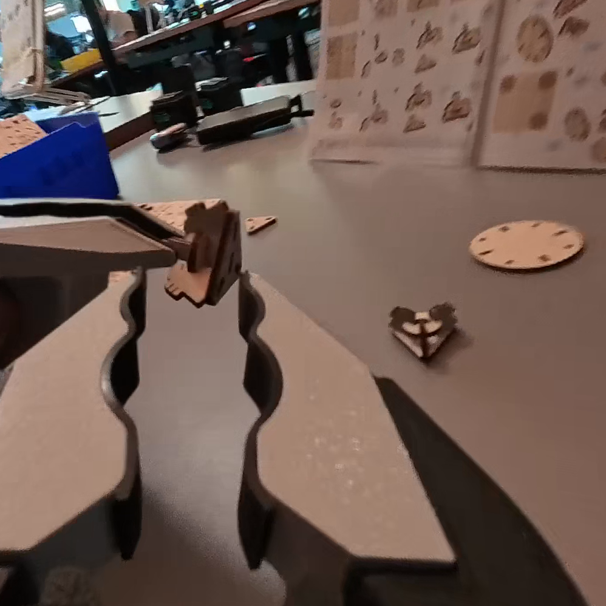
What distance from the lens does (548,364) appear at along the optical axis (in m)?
0.242

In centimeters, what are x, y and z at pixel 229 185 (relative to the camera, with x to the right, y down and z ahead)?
(-8.8, -12.8, 53.3)

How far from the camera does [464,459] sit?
8.3 centimetres

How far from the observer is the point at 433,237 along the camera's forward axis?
0.353 m

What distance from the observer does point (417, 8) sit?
43.7 cm

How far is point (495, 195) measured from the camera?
38.5cm

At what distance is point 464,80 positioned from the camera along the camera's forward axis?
0.421m

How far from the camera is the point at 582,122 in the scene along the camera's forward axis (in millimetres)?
378

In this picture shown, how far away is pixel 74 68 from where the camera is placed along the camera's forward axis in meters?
3.811

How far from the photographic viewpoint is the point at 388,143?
1.567ft
